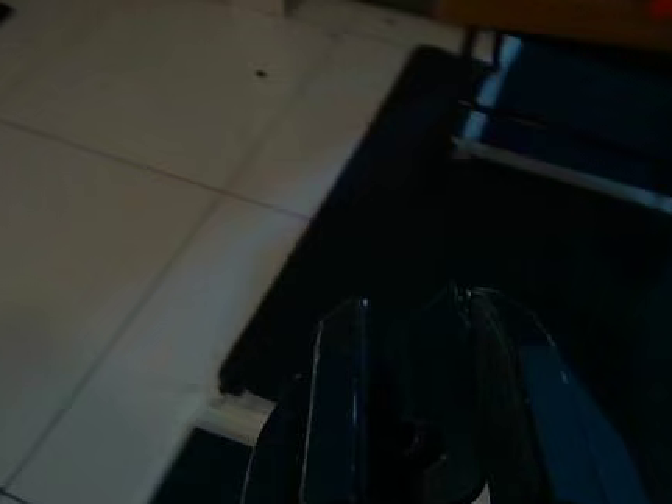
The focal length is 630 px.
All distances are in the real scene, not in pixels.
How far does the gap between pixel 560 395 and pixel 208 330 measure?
0.896 m

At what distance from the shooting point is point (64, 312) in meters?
0.966

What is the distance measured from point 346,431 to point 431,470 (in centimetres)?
2.0

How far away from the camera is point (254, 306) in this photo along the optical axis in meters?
0.959

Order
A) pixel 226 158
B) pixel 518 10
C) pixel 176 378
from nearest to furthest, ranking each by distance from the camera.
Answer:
1. pixel 518 10
2. pixel 176 378
3. pixel 226 158

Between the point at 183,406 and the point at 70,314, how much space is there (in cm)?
23.8

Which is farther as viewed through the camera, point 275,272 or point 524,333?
point 275,272

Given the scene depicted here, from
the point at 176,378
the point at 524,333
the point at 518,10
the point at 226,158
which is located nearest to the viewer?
the point at 524,333

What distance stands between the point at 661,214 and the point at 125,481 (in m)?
0.915

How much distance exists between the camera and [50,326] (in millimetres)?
952

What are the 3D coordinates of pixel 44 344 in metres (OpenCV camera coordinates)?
(-0.413, 0.130, 0.935)

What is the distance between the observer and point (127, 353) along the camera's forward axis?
921 millimetres

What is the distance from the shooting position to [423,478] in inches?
3.29

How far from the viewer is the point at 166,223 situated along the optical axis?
106.3cm

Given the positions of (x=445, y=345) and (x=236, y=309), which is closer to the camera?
(x=445, y=345)

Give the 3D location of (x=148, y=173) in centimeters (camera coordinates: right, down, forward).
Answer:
(-32.6, -13.7, 113.5)

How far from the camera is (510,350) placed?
0.254 ft

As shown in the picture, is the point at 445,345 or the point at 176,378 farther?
the point at 176,378

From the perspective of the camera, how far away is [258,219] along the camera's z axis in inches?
41.92

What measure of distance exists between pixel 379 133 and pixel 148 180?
423 mm

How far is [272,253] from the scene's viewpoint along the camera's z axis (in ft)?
3.343

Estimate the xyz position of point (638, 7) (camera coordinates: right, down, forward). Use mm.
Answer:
(331, -267, 667)

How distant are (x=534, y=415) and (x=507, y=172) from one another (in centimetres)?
109.7
